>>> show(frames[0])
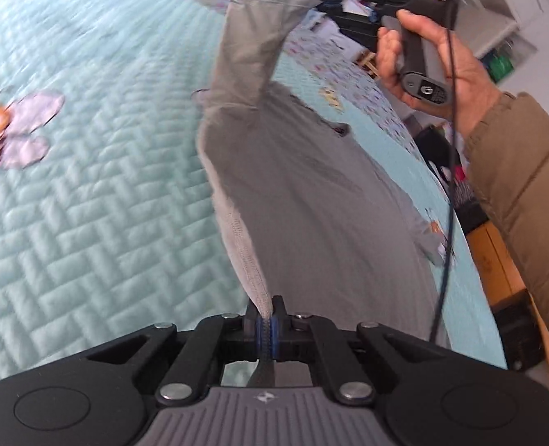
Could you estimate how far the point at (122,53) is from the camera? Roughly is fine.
In this image, the depth of the point at (122,53) is roughly 291 mm.
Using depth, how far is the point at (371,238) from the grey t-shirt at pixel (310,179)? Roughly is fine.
A straight line from the point at (371,238) to the grey t-shirt at pixel (310,179) would be 118 mm long.
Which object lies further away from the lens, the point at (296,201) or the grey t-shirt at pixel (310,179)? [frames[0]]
Between the point at (296,201) and the grey t-shirt at pixel (310,179), the more distant from the lens is the grey t-shirt at pixel (310,179).
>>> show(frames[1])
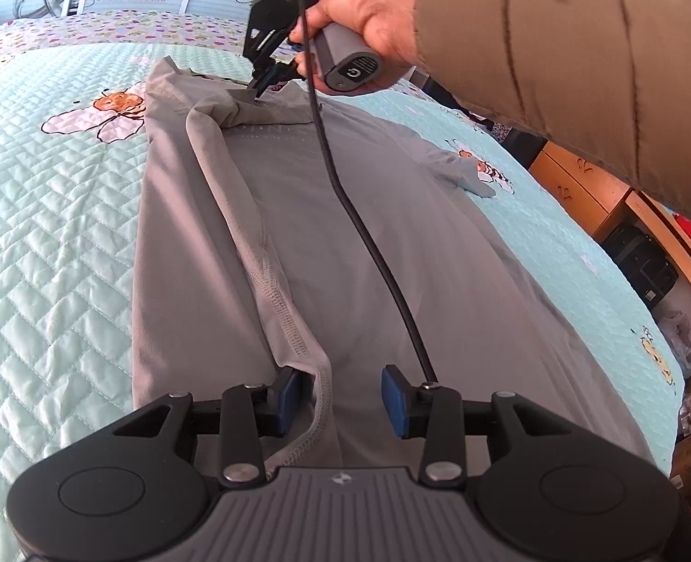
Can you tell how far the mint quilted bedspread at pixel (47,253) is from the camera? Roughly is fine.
The camera sees the mint quilted bedspread at pixel (47,253) at a depth of 135 mm.
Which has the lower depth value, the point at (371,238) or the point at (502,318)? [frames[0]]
Comparing the point at (371,238) and the point at (502,318), the smaller distance from the camera belongs to the point at (371,238).
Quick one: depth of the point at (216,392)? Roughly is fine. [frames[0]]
The photo places the point at (216,392) at a depth of 60 mm.
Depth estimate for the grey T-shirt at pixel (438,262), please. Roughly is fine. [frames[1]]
The grey T-shirt at pixel (438,262) lies at roughly 261 mm from the camera.
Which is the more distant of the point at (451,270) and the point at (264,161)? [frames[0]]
Of the point at (451,270) and the point at (264,161), the one with the larger depth is the point at (451,270).
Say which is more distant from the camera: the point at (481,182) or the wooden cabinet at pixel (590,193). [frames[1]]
Checking the point at (481,182) against the wooden cabinet at pixel (590,193), the farther from the camera turns out to be the wooden cabinet at pixel (590,193).
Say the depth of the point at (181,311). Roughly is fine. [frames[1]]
From the lens, the point at (181,311) is about 146 mm away.
